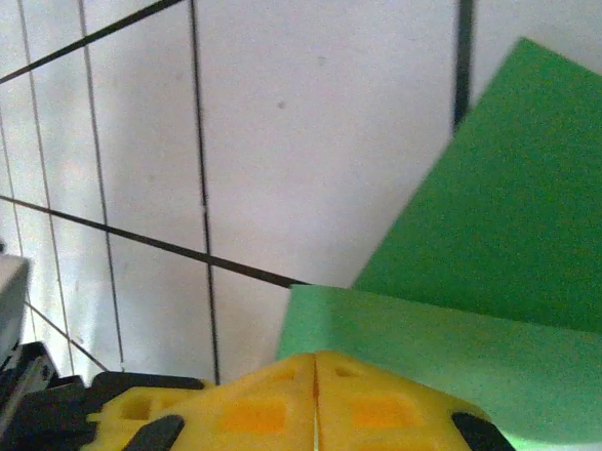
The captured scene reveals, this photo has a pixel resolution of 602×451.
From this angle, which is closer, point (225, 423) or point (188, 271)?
point (225, 423)

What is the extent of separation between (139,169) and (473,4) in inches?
6.24

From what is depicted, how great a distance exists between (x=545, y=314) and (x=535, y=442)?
0.030 meters

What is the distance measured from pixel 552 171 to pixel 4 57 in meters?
0.385

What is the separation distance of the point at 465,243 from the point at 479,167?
17mm

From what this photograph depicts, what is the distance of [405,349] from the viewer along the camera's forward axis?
0.342 feet

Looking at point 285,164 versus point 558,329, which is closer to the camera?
point 558,329

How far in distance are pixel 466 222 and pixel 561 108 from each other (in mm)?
29

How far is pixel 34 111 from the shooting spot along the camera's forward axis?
286 millimetres

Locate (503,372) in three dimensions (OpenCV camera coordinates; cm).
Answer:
(4.5, 3.3, 8.8)

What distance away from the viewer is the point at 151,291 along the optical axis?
0.205m

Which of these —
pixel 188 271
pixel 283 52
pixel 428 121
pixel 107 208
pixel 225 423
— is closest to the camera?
pixel 225 423

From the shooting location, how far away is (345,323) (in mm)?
116

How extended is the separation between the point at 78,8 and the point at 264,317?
0.190 m

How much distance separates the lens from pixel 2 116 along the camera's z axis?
1.135 feet

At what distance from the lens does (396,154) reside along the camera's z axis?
0.100 metres

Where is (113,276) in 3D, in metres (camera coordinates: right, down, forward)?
(-0.109, 0.029, 0.235)

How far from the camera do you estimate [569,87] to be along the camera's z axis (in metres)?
0.073

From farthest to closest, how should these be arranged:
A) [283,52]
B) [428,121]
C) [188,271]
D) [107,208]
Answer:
1. [107,208]
2. [188,271]
3. [283,52]
4. [428,121]

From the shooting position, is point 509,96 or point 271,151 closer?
point 509,96

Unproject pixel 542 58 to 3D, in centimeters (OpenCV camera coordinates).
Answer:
(4.6, -3.2, 7.6)

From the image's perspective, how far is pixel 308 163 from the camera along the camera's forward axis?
4.74 inches

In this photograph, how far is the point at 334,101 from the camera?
0.110 m
